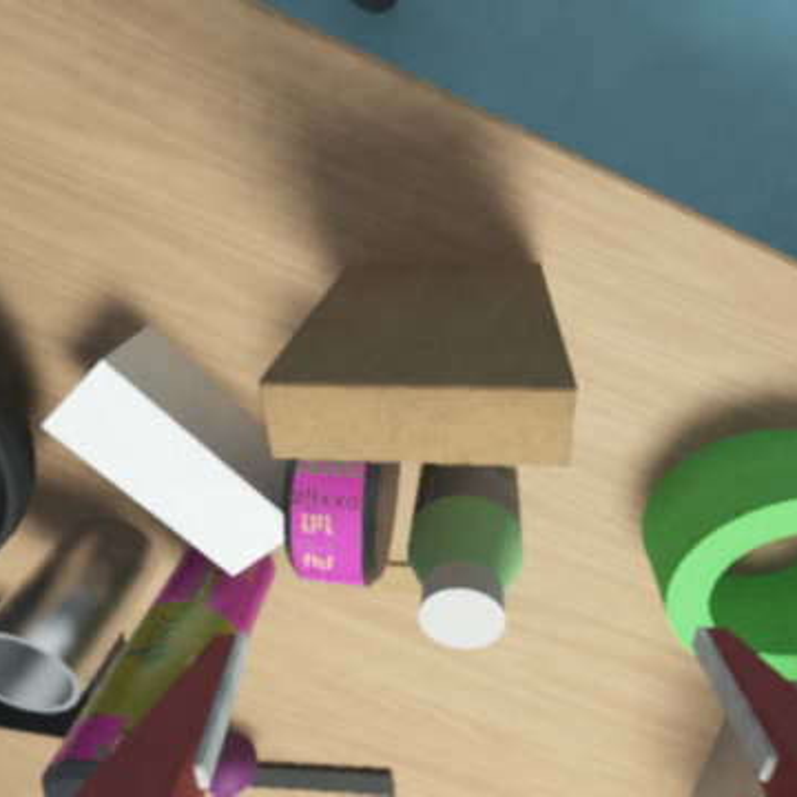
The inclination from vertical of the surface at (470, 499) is 0 deg.
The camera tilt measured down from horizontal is 60 deg.
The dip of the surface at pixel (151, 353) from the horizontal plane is 90 deg.
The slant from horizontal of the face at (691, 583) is 0 deg.
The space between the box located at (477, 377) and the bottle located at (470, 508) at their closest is 0.051 meters.
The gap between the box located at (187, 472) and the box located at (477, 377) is 0.077 meters.
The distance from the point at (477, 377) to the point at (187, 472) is 0.167 meters.
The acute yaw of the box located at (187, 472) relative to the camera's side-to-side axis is 47 deg.
